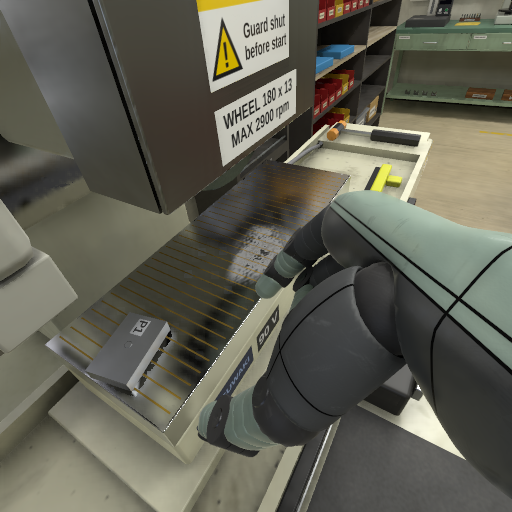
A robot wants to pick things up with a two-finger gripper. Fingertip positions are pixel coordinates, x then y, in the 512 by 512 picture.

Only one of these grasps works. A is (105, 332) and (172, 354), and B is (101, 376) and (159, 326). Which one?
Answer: A

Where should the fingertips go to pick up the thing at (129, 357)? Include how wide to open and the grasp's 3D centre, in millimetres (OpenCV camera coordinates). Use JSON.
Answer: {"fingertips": [[102, 342], [163, 360]], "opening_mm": 63, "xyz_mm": [-107, 82, 265]}

